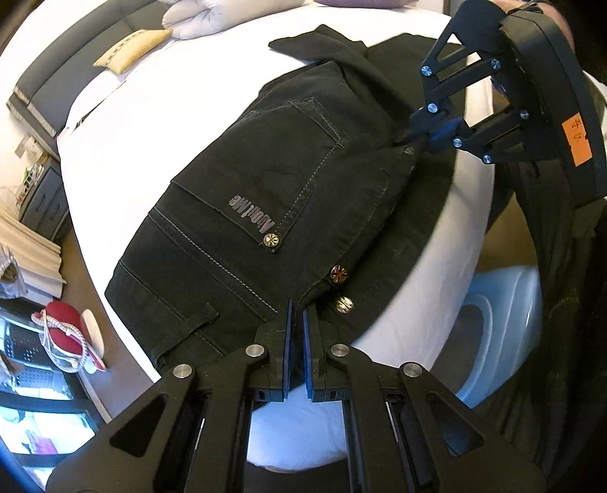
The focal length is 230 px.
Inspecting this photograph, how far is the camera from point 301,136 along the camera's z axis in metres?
0.194

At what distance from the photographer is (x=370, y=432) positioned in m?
0.044

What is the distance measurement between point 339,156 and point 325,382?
169mm

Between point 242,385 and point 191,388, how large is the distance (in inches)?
0.72

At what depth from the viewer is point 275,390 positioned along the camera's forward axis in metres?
0.067

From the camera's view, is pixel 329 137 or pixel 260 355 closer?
pixel 260 355

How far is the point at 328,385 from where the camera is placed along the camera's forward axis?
0.068 metres

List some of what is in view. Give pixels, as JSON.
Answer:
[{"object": "nightstand", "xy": [41, 200]}, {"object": "light blue plastic basket", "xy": [504, 322]}, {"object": "yellow pillow", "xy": [132, 49]}, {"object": "white bed", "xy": [151, 125]}, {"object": "rolled white duvet", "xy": [224, 19]}, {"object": "black jeans", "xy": [265, 197]}]

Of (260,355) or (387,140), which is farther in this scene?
(387,140)

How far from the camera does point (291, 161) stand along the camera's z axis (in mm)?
187

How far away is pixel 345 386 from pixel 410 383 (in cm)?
2.2

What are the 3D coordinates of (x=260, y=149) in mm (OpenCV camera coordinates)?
(-35, -87, 192)

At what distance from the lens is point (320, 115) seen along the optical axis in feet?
0.654

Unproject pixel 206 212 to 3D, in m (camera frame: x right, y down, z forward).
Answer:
(-0.072, -0.028, 0.170)

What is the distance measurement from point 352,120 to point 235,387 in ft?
0.727

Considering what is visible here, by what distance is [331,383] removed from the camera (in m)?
0.069

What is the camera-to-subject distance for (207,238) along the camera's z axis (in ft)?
0.531

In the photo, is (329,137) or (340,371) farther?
(329,137)
